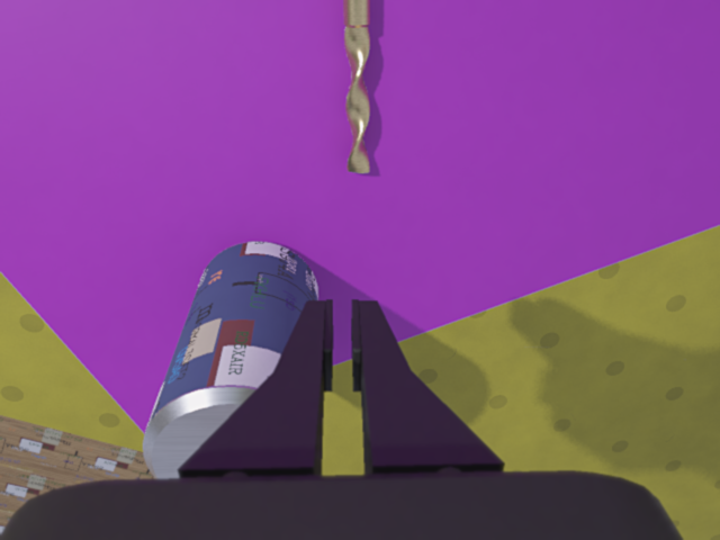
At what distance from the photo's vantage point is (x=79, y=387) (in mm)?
317

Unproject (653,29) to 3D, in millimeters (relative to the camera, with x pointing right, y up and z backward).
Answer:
(140, 115, -242)

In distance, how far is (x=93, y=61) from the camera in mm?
228

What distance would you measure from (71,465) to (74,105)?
174.9cm

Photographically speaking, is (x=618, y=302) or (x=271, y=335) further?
(x=618, y=302)

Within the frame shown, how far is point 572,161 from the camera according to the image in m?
0.272

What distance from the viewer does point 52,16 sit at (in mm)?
218

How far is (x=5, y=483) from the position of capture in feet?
5.385

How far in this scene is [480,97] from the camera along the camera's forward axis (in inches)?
9.87

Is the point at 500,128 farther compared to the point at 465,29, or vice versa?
the point at 500,128

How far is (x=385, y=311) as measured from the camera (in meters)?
0.309

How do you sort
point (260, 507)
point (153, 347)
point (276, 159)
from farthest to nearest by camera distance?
point (153, 347) → point (276, 159) → point (260, 507)

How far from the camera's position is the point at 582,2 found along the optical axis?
9.20 inches

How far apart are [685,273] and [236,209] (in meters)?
0.274

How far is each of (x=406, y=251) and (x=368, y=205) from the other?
0.037 metres

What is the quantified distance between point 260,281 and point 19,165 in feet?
0.434

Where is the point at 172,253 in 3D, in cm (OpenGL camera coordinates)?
(-10.2, 0.9, -27.8)

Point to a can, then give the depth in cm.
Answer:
(226, 347), 19.4 cm
